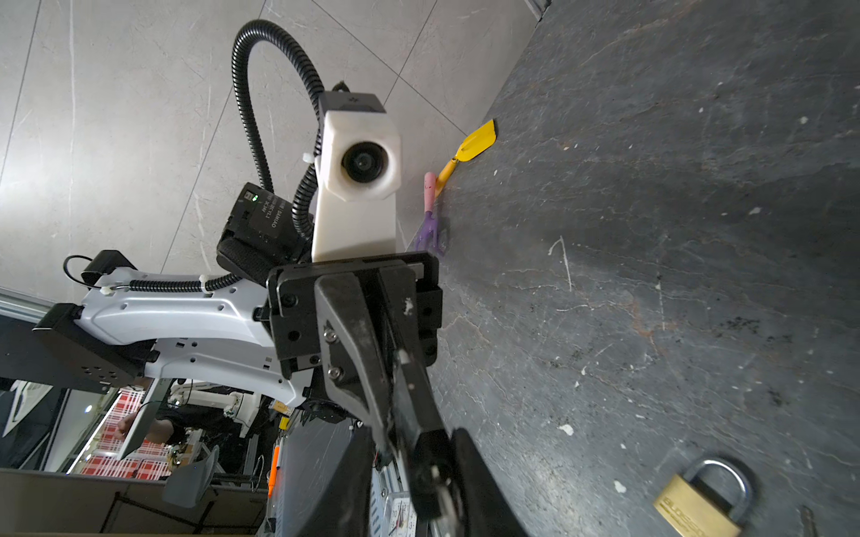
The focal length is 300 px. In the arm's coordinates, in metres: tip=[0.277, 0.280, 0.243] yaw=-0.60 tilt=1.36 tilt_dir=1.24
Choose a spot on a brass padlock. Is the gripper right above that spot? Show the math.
Brass padlock: at (685, 508)
Where the gripper would land: (407, 440)
Gap right in the image ~ 0.008 m
Gap up in the image ~ -0.001 m
Image right, in the arm's axes = (cos(yaw), sin(yaw)) = (cos(-0.60), sin(-0.60)) = (0.825, -0.565)
Image up, in the arm's axes = (-sin(yaw), cos(yaw)) = (0.565, 0.825)
Move = gap right * image right + gap up * image up = 0.008 * (0.825, -0.565) + (-0.001) * (0.565, 0.825) = (0.006, -0.005) m
Target = tip + move = (0.277, 0.280) + (0.006, -0.005) = (0.283, 0.275) m
Distance to move = sqrt(0.006**2 + (-0.005)**2) = 0.008 m
Lined up (within 0.02 m)? 0.008 < 0.02, so yes
